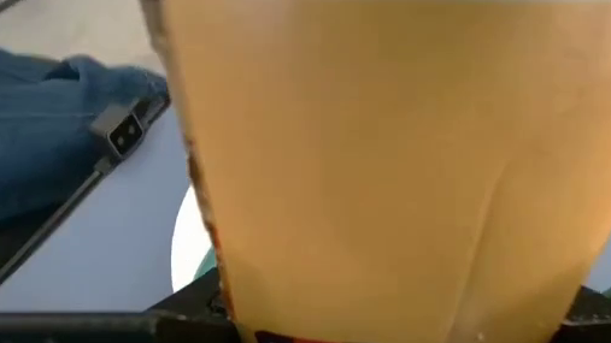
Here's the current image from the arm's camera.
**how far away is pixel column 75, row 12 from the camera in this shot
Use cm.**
About 203.4 cm from the camera.

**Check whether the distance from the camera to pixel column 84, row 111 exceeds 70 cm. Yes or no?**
No

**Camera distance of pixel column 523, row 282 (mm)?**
52 mm from the camera.

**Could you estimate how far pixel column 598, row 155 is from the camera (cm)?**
4.3 cm.

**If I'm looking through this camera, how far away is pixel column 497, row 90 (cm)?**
4.0 cm or so.

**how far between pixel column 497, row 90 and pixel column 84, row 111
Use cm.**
I get 56.3 cm.

